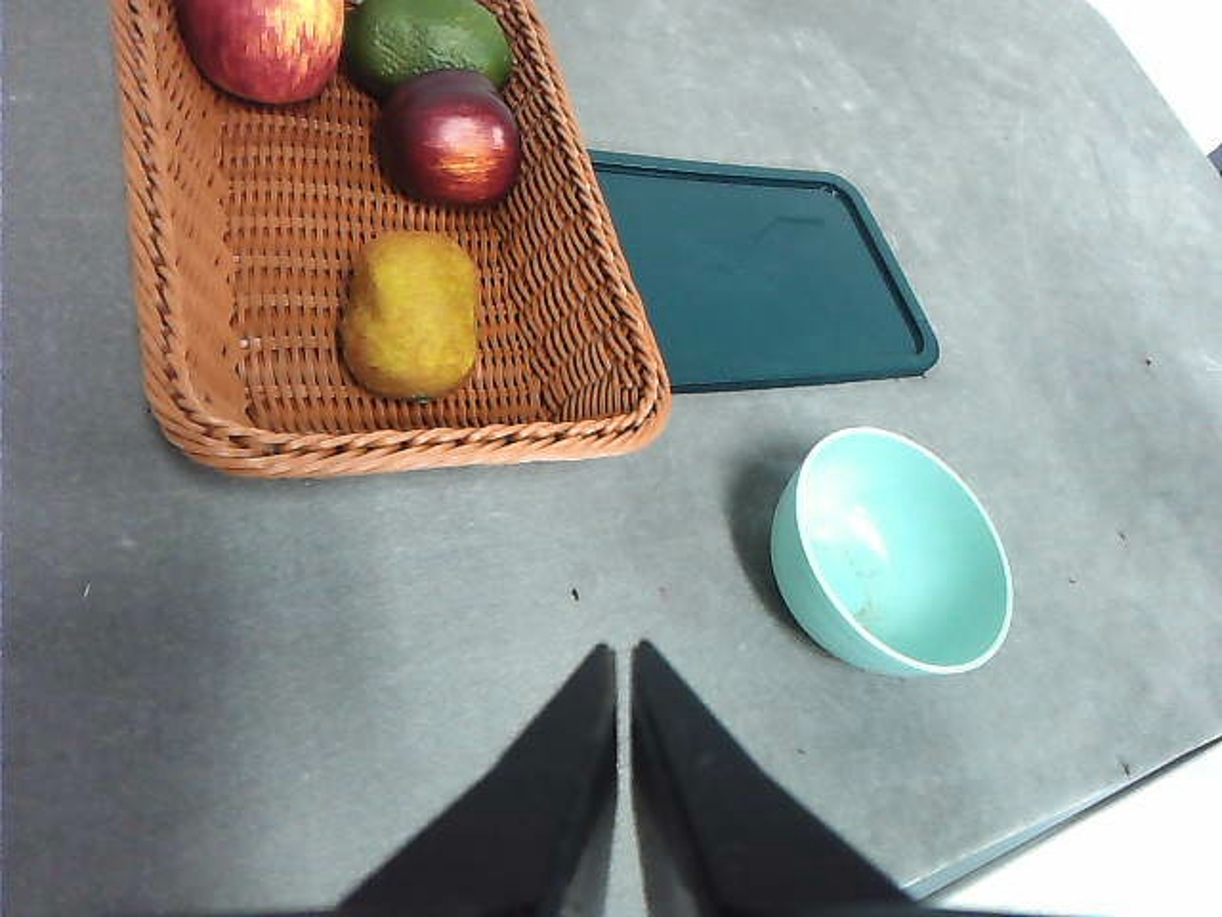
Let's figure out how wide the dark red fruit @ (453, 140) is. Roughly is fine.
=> It's about 7 cm across.
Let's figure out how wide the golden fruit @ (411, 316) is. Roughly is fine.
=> It's about 5 cm across.
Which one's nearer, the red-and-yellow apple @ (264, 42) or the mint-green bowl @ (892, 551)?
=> The closer one is the red-and-yellow apple.
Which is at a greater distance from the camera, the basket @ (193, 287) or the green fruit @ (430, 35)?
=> The green fruit is the farther one.
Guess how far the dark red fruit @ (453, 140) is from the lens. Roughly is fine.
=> Around 39 cm.
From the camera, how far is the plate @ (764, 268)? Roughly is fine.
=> Depth: 54 cm.
